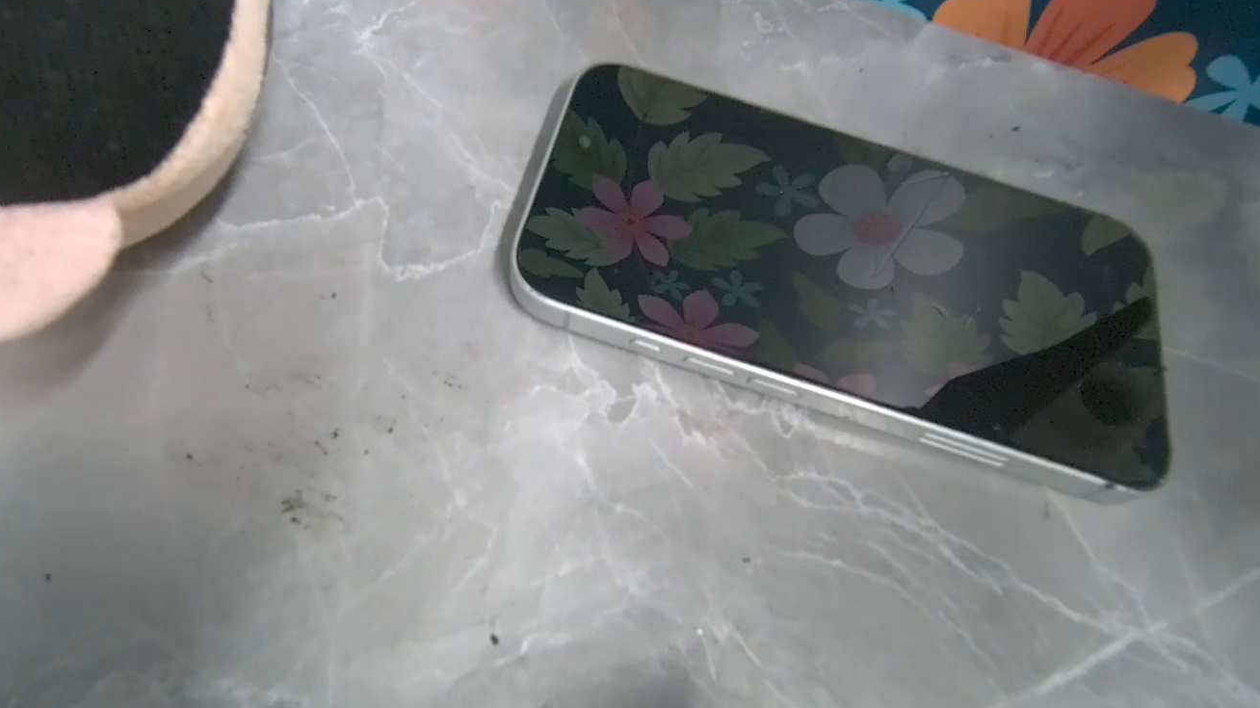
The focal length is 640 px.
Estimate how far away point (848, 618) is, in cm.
12.5
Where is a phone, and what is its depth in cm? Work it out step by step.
Position in the image: (742, 244)
Edge pixels: (538, 176), (1162, 380)
Apparent size = sqrt((1162 - 538)^2 + (380 - 176)^2) = 656 px
Physical size ≈ 14.6 cm
Depth = focal length * physical size / apparent size = 640 * 14.6 / 656 = 14.2 cm
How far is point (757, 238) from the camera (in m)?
0.147
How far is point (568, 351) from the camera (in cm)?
14.3
